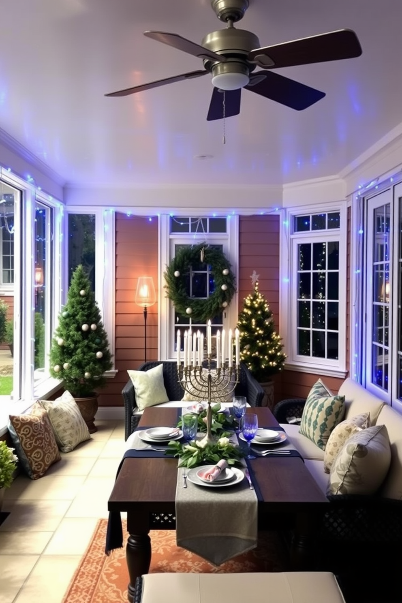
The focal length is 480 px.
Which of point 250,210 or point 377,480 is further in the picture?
point 250,210

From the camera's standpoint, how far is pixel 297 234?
5.71 m

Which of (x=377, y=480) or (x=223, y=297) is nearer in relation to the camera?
(x=377, y=480)

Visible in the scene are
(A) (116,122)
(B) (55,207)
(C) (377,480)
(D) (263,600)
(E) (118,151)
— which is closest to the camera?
(D) (263,600)

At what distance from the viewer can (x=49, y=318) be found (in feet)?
18.1

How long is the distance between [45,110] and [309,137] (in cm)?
205

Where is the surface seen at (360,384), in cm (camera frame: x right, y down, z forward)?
(161, 84, 480)

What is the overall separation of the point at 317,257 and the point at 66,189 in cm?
311

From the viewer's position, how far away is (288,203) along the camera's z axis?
5723 millimetres

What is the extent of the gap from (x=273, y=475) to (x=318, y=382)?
1.71 m

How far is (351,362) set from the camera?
5.00 metres

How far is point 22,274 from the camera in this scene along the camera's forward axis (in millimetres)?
4492

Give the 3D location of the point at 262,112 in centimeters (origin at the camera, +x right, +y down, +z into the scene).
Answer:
(43, -131, 330)

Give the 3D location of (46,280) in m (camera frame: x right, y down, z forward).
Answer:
(-1.76, -0.24, 5.41)

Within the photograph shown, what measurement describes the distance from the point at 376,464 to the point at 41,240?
4.10 meters

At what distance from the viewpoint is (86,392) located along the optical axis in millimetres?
5297

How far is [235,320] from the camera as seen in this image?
5820mm

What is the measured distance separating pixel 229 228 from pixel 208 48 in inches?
152

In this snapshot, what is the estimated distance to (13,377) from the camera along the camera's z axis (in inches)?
179

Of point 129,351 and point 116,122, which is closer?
point 116,122

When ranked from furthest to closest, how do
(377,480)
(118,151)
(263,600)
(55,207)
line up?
(55,207) → (118,151) → (377,480) → (263,600)

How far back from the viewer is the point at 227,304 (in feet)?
18.7

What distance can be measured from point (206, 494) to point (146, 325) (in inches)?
146
